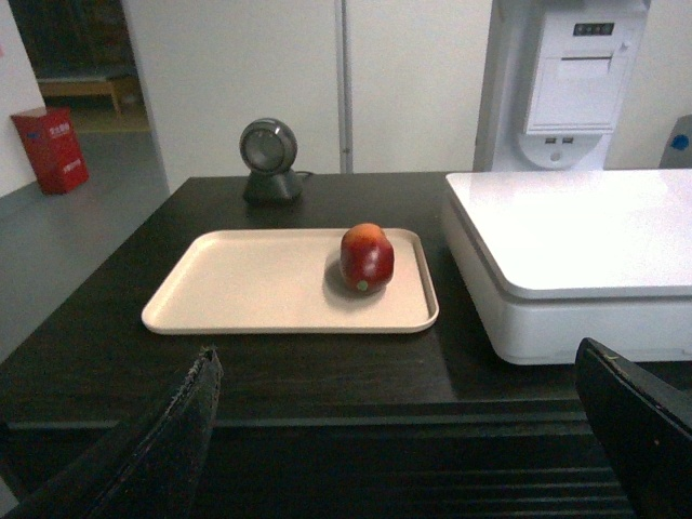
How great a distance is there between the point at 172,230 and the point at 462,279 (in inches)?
16.91

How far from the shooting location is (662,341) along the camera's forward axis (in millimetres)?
348

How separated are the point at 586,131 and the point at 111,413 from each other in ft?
2.10

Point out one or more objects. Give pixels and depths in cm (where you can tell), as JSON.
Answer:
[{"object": "dark red mango", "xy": [367, 258], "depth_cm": 45.7}, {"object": "scale", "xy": [573, 231]}, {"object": "beige tray", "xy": [250, 293], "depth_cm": 49.0}, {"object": "round black barcode scanner", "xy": [268, 162], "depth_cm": 71.1}]

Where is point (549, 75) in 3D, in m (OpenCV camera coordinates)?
(0.243, -0.247, 0.548)

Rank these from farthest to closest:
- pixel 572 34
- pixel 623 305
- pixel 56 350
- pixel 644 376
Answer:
1. pixel 572 34
2. pixel 56 350
3. pixel 623 305
4. pixel 644 376

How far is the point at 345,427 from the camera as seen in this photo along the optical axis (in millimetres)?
344

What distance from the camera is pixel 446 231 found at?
1.848ft

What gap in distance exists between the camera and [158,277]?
0.53 metres

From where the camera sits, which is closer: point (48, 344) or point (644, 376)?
point (644, 376)

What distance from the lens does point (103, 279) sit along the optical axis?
0.53 m

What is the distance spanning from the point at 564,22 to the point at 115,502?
635 millimetres

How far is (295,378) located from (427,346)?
0.12 metres

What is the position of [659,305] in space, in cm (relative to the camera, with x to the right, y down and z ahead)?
(23.5, 2.9, 33.6)

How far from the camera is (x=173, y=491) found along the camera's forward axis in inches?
3.13

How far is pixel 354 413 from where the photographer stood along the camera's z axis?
0.35 meters

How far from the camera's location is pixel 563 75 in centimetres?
54.8

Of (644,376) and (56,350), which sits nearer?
(644,376)
